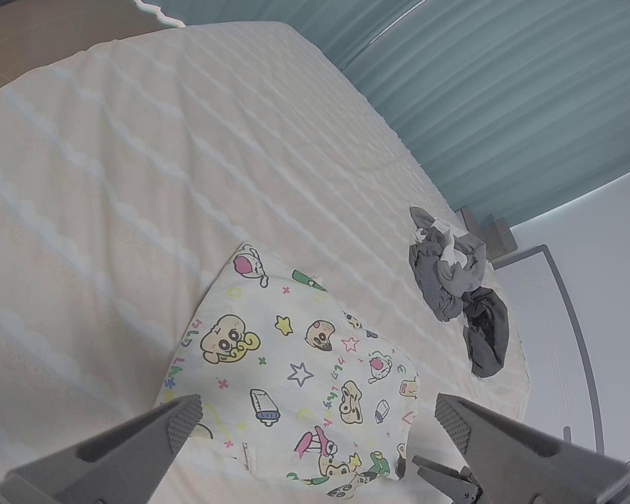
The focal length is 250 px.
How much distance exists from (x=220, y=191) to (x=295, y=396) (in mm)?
255

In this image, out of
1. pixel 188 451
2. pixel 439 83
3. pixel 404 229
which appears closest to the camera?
pixel 188 451

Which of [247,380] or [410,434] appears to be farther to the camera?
[410,434]

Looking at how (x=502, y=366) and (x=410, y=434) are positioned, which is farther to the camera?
(x=502, y=366)

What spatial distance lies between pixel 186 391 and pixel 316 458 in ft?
0.463

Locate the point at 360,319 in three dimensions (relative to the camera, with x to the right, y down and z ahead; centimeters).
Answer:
(7.2, 10.7, 38.4)

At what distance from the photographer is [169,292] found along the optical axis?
0.686 feet

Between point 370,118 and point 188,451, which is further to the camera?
point 370,118

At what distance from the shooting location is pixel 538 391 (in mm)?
926

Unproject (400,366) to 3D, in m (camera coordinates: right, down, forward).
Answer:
(0.129, 0.169, 0.339)

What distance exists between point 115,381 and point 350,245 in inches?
15.47

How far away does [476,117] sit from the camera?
4.024 ft

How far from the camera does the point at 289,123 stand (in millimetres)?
499

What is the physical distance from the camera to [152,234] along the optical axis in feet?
0.737

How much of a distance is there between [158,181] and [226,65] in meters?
0.370

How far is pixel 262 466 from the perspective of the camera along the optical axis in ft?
0.590

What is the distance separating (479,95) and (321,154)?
127.9cm

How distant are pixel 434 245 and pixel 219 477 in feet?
2.186

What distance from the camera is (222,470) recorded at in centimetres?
16.5

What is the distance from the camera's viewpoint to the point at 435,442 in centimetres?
38.4

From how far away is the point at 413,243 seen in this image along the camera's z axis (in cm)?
68.5

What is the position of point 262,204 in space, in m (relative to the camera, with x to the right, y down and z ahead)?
(-0.074, -0.067, 0.348)

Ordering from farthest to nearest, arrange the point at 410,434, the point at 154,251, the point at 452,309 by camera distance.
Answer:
the point at 452,309, the point at 410,434, the point at 154,251
